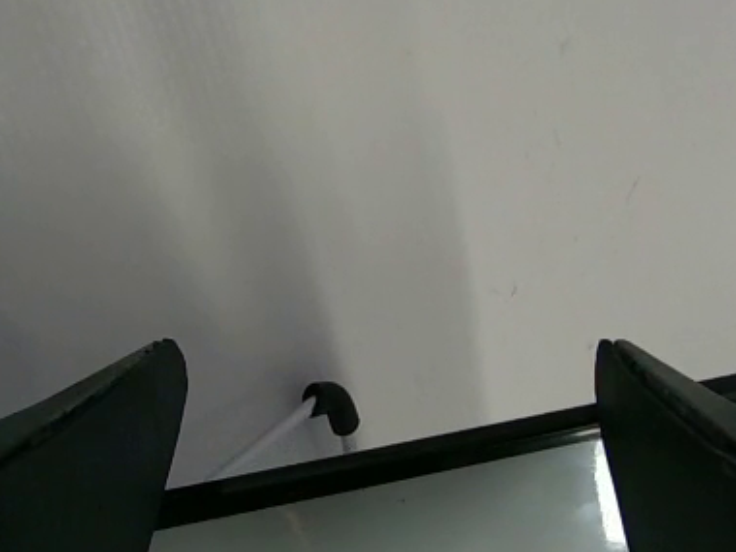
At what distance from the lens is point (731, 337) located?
1.884 feet

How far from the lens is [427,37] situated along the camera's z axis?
0.27m

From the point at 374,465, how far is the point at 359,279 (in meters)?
0.14

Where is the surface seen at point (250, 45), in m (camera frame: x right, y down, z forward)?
(-0.034, -0.067, 0.223)

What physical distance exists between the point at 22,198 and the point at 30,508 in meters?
0.11

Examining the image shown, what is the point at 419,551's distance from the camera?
150mm

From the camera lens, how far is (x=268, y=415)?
25.6 centimetres

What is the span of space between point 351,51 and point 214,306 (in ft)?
0.31

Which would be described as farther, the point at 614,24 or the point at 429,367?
the point at 614,24

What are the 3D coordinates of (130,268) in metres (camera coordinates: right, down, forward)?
(-0.064, -0.002, 0.210)

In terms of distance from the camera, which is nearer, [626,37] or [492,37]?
[492,37]

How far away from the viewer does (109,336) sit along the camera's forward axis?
210 mm

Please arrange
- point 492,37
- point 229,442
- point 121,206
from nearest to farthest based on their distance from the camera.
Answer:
1. point 121,206
2. point 229,442
3. point 492,37

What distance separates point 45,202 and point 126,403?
0.289 feet

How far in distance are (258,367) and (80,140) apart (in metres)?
0.09

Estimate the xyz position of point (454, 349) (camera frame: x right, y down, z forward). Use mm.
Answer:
(37, 31, 321)

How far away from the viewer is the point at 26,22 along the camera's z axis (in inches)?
7.10

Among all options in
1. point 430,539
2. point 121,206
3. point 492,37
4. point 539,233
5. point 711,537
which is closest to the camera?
point 711,537

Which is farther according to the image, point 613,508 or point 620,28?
point 620,28

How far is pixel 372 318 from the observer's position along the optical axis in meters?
0.28

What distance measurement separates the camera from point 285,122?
23.8cm

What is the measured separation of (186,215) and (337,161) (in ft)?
0.19

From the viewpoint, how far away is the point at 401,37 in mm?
265
